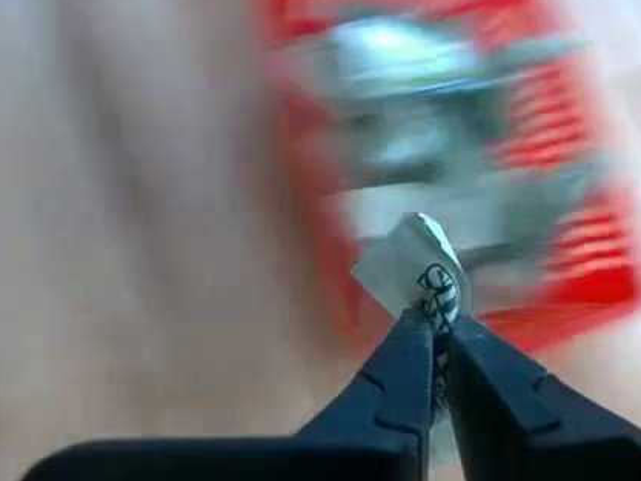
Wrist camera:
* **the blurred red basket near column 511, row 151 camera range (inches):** 7
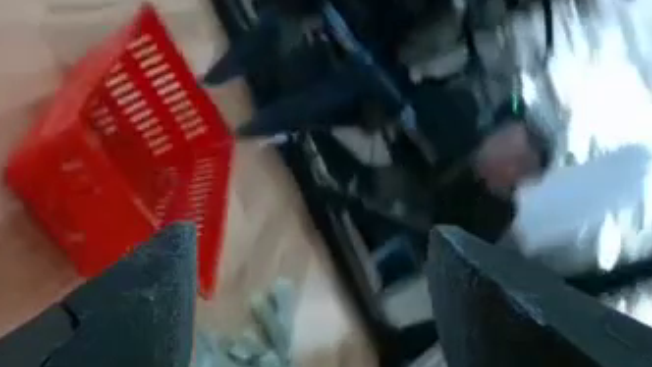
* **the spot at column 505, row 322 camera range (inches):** 3
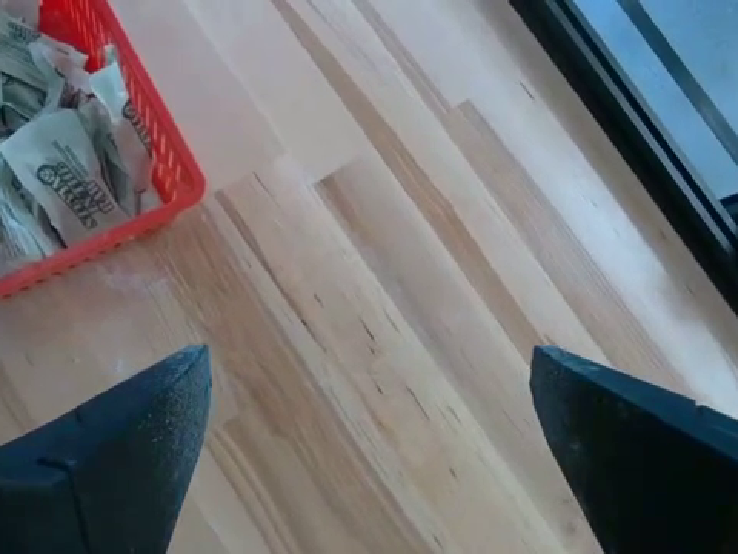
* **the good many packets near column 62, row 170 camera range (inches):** 8
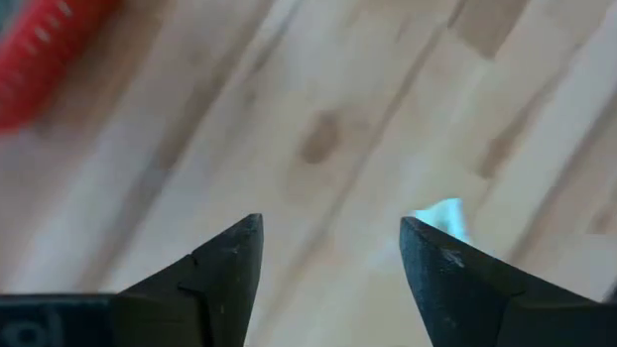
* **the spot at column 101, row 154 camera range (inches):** 7
